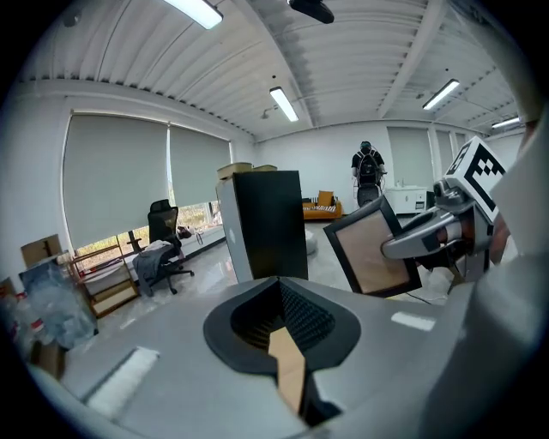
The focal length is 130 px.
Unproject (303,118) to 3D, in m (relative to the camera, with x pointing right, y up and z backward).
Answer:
(0.686, 2.504, -2.788)

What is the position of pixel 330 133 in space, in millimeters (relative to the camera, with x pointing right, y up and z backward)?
(1488, 2292, -3020)

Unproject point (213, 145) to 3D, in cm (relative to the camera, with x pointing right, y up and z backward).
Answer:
(-144.5, 164.5, -256.8)

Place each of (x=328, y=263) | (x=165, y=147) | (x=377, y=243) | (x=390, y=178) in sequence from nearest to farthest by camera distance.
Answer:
(x=377, y=243) → (x=328, y=263) → (x=165, y=147) → (x=390, y=178)

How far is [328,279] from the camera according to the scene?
1.21 m

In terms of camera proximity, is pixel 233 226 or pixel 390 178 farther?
pixel 390 178

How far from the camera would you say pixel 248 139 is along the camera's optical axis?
339.5 cm

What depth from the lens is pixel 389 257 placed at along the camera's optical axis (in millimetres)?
130

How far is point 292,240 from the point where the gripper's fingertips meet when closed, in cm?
55.2

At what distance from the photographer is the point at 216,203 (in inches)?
110.44

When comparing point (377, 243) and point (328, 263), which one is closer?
point (377, 243)

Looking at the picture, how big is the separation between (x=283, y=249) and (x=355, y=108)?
3.69 meters

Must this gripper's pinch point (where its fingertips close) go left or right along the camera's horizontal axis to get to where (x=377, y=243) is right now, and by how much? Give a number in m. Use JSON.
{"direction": "right", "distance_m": 0.133}

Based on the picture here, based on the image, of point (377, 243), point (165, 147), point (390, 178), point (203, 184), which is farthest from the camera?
point (390, 178)

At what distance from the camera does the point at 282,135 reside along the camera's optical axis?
11.378 ft

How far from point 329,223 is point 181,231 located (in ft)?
10.39

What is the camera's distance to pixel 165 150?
163.4 centimetres

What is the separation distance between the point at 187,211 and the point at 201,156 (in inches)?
46.10

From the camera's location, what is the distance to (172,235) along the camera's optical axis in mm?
1250

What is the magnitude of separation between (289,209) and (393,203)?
136.38 inches

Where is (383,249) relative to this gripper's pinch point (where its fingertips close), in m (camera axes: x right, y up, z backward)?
(0.132, 0.011, -0.027)

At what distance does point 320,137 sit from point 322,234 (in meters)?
2.66

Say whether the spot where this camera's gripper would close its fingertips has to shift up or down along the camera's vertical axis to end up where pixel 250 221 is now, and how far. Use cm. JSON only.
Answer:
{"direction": "up", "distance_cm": 3.4}

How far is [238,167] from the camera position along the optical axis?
493 mm

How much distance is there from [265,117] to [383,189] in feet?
11.02

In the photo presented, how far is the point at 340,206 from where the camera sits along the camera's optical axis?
306.8 centimetres

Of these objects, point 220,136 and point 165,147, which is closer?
point 165,147
